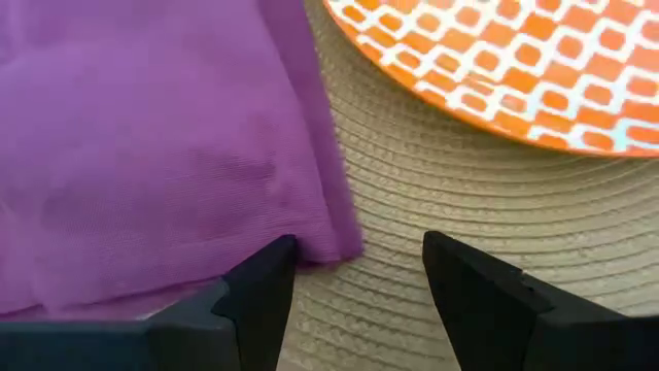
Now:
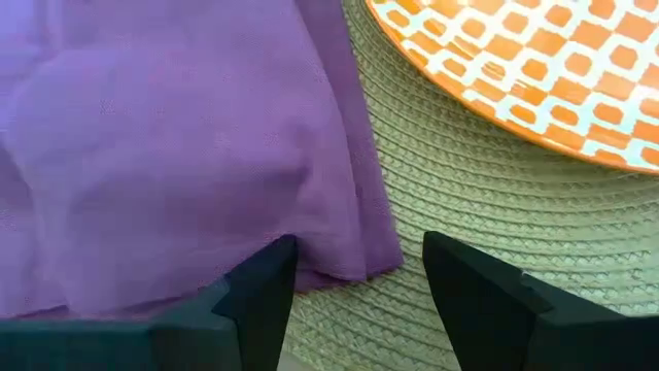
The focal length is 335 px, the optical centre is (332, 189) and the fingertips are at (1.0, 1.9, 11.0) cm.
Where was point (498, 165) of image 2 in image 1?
[454, 153]
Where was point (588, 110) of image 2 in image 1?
[535, 98]
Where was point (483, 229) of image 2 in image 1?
[442, 215]
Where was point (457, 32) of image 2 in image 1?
[412, 26]
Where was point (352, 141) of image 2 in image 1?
[315, 136]
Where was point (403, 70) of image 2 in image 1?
[361, 65]
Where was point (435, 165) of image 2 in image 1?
[395, 156]
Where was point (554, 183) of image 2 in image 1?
[506, 169]
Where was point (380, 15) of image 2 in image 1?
[335, 12]
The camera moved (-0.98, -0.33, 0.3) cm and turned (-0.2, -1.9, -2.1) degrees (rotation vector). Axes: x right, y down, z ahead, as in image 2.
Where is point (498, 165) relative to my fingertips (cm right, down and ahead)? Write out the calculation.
In image 1: (454, 153)
Lens distortion: small
With the camera's turn undone = (454, 153) rotated by (0.2, 1.9, 2.1) degrees = (468, 156)
Shift in x = 468 - 498 = -30 px
Pixels from centre = 468 - 332 = 136 px
Depth = (focal length × move right - pixels from centre × move ahead) / shift = (335 × (-0.98) - 136 × 0.3) / (-30) = (-328.3 - 40.8) / (-30) = -369.1 / (-30) = 12.3 cm
Right of the camera = (x - centre x) × depth / focal length = (498 - 332) × 12.3 / 335 = 6.1 cm
Down from the camera = (y - centre y) × depth / focal length = (165 - 189) × 12.3 / 335 = -0.9 cm
From the fingertips = (right, down, depth) - fingertips = (6.1, -0.9, 12.3) - (1.0, 1.9, 11.0) = (5.1, -2.8, 1.3) cm
Would closing now pinch that exact spot? no
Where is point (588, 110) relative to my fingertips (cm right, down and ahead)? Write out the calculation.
In image 1: (535, 98)
Lens distortion: small
With the camera's turn undone = (535, 98) rotated by (0.2, 1.9, 2.1) degrees = (554, 103)
Shift in x = 554 - 588 = -34 px
Pixels from centre = 554 - 332 = 222 px
Depth = (focal length × move right - pixels from centre × move ahead) / shift = (335 × (-0.98) - 222 × 0.3) / (-34) = (-328.3 - 66.6) / (-34) = -394.9 / (-34) = 11.6 cm
Right of the camera ≈ 9.0 cm
Down from the camera ≈ -2.8 cm
From the fingertips = (right, down, depth) - fingertips = (9.0, -2.8, 11.6) - (1.0, 1.9, 11.0) = (8.0, -4.7, 0.6) cm
Would closing now pinch that exact spot? no
